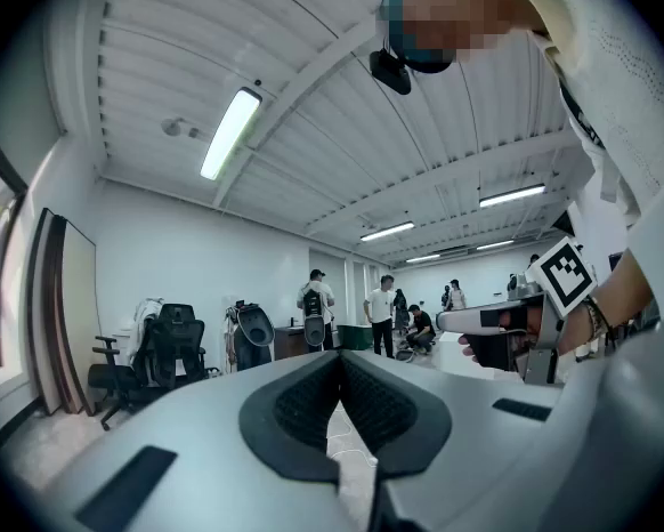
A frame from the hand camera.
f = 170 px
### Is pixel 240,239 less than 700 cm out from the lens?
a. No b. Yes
b

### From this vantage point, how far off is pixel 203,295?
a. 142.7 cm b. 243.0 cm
b

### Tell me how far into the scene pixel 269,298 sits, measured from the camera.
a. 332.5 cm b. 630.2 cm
a

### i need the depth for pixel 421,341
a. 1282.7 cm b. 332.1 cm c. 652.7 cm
b

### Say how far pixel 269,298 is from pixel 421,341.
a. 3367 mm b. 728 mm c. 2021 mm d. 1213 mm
a

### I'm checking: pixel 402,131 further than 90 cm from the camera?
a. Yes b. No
a

